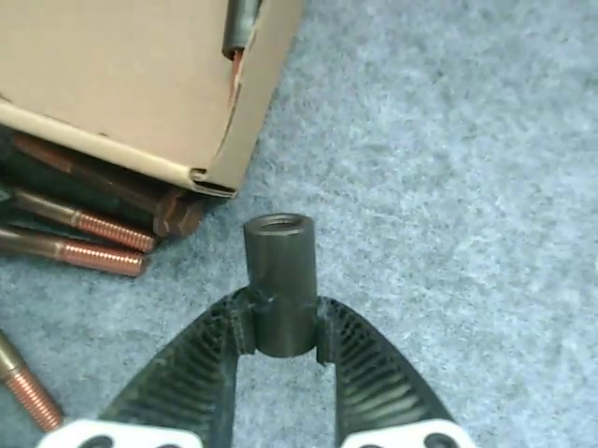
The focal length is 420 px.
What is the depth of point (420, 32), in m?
0.151
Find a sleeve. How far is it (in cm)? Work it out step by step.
Position in the image: (280, 276)
Opposite edges: (278, 214), (284, 356)
Size in pixels = sqrt((284 - 278)^2 + (356 - 214)^2) = 142 px
Actual size: about 3.9 cm
Distance = focal length * actual size / size in pixels = 420 * 3.9 / 142 = 11.5 cm
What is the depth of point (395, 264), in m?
0.153
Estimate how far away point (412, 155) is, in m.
0.152
